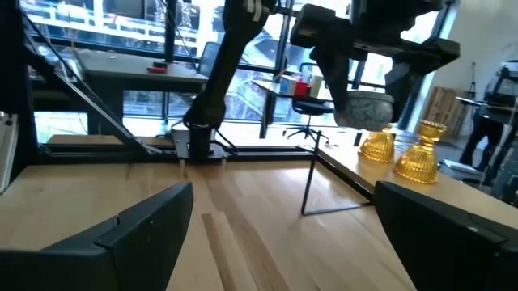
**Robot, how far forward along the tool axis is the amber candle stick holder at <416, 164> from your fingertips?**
291 mm

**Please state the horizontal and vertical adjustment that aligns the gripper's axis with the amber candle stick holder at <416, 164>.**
right: 237 mm, down: 120 mm

